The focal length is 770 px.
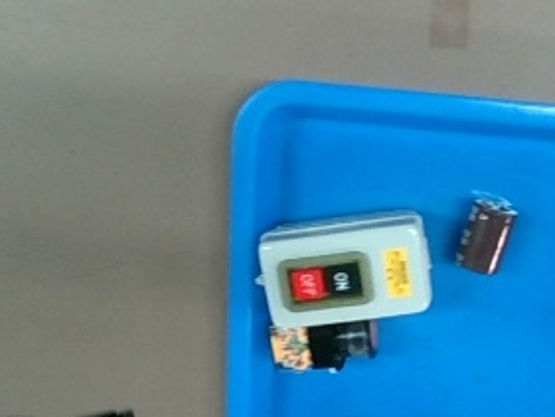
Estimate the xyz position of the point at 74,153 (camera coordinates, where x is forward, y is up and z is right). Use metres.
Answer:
(0.526, 0.034, -0.128)

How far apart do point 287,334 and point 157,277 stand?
0.100 m

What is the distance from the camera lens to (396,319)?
0.512 m

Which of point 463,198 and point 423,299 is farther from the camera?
point 463,198

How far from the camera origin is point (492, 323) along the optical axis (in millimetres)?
501

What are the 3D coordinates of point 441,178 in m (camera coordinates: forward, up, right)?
(0.488, 0.019, 0.106)

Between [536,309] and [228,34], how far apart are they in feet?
0.871

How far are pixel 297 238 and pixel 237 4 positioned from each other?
147 mm

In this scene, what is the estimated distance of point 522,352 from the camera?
1.645ft

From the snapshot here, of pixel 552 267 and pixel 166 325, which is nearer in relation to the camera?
pixel 552 267

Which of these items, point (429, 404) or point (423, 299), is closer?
point (423, 299)

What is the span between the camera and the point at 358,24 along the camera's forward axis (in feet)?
1.572

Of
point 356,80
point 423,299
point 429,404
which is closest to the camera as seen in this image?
point 423,299

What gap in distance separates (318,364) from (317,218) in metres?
0.096

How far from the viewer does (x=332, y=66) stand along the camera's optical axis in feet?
1.597

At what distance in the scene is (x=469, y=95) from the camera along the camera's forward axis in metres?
0.475

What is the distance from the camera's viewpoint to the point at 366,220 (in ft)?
1.540

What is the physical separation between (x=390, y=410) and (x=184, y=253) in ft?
0.583

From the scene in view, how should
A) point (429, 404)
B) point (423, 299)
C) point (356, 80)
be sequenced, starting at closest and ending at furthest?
point (423, 299)
point (356, 80)
point (429, 404)

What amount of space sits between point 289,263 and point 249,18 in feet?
0.499

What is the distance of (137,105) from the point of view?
51.3 cm

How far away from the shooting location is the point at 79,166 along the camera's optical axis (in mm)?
528

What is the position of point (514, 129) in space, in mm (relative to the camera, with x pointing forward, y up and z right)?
(462, 49, 146)
